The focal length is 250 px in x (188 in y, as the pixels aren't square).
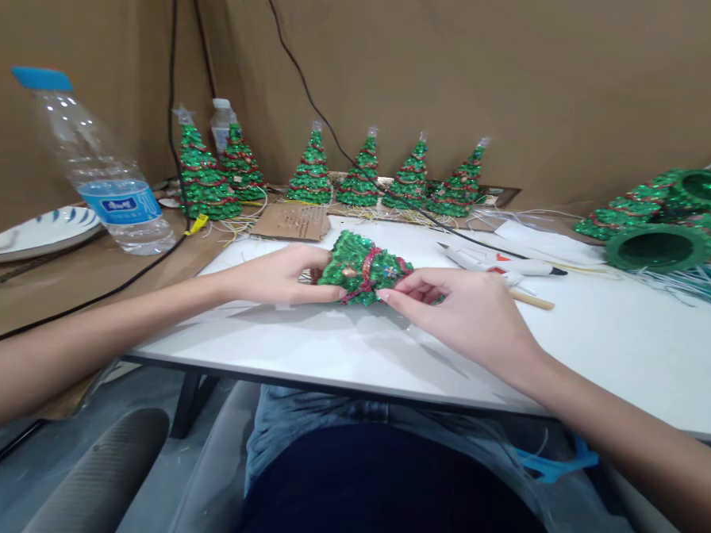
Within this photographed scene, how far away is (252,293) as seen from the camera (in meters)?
0.198

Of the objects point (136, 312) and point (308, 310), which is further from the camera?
point (308, 310)

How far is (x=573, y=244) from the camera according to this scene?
0.495 m

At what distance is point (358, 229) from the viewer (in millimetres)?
475

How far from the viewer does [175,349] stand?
199 millimetres

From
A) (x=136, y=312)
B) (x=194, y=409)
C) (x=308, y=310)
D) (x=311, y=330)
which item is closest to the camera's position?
(x=136, y=312)

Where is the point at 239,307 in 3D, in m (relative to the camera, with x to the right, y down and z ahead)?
(-0.125, 0.058, 0.256)

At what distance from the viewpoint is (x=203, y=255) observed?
12.54 inches

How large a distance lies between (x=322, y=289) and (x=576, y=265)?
0.444 meters

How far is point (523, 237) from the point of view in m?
0.499

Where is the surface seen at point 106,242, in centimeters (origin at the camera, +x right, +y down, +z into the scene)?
(-35.7, -4.7, 32.7)

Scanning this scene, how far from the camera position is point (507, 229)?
0.523 meters

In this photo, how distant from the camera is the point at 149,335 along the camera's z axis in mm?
177

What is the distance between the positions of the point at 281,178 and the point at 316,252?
0.517 meters

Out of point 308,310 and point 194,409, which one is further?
point 194,409

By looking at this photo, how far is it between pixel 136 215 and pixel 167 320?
18.0 cm

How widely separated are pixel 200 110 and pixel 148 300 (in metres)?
0.570

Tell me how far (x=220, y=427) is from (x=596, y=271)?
698 millimetres

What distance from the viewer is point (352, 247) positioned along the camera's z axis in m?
0.232

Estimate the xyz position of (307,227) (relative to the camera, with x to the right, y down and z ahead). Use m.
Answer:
(-0.083, -0.087, 0.422)

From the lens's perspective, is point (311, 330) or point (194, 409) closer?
point (311, 330)

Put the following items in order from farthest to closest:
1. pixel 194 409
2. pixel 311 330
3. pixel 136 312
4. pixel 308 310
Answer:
pixel 194 409
pixel 308 310
pixel 311 330
pixel 136 312

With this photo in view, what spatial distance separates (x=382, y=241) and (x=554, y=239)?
32.2 centimetres
